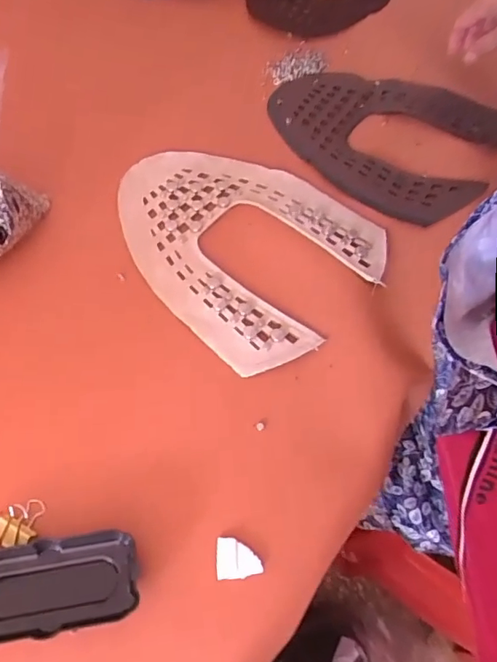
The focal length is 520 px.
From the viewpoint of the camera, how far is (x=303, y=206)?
1.632 ft

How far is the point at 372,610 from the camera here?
1032 mm

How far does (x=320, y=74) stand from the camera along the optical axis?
59.2cm

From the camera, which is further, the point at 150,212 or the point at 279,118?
the point at 279,118

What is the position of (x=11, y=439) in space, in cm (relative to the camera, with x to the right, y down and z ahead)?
(-18.3, 8.3, 38.9)

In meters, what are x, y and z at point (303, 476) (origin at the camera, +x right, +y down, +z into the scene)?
(0.038, 0.102, 0.370)

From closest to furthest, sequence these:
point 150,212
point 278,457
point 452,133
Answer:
1. point 278,457
2. point 150,212
3. point 452,133

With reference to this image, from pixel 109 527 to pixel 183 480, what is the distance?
58 mm

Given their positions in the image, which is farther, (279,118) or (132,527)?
(279,118)

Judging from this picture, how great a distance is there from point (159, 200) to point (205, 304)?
12.5 centimetres

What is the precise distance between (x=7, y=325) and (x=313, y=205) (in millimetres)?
298

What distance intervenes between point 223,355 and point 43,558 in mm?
194

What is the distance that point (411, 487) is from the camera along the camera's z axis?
0.518m

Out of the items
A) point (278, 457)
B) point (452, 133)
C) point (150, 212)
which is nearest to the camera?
point (278, 457)

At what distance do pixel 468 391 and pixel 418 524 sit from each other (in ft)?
0.890

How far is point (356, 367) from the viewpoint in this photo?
1.369 feet

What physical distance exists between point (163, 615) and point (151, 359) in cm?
18.6

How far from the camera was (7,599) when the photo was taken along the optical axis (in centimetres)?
31.5

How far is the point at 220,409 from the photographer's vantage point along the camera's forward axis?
1.319 ft

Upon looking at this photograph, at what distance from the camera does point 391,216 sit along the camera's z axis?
49.4 centimetres

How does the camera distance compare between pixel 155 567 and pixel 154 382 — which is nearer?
pixel 155 567

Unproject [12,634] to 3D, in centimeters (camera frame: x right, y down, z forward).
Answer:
(-14.1, 18.1, 30.0)

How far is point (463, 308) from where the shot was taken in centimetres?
35.1
